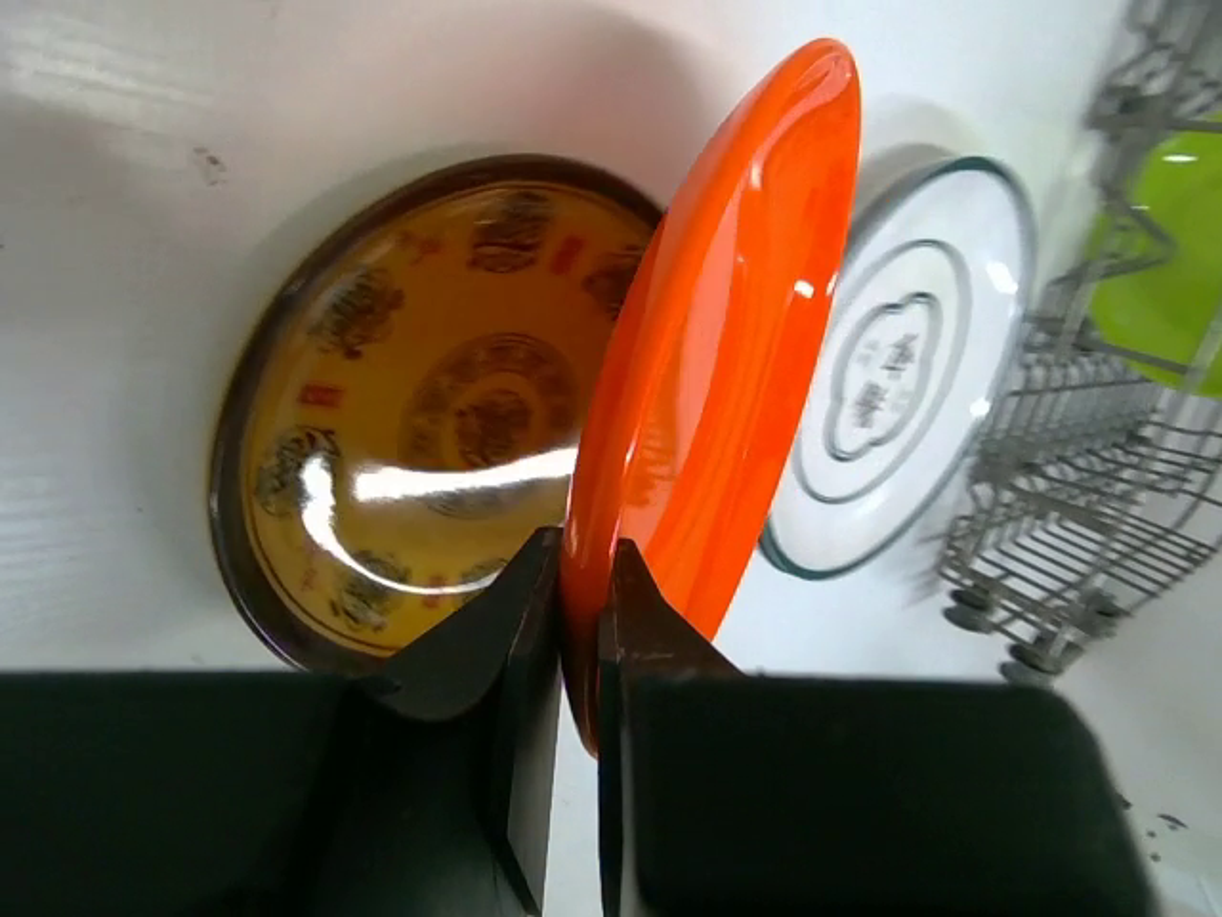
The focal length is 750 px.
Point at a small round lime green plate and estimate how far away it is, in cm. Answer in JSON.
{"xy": [1156, 310], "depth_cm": 40.5}
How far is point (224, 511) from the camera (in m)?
0.161
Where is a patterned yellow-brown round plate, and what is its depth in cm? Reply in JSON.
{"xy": [413, 383], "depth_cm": 18.6}
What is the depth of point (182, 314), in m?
0.150
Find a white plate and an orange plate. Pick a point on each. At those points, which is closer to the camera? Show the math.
White plate: at (930, 295), depth: about 31.6 cm
Orange plate: at (701, 386), depth: about 18.2 cm
Depths: 18.2 < 31.6
Closer: orange plate
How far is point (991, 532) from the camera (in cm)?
51.6
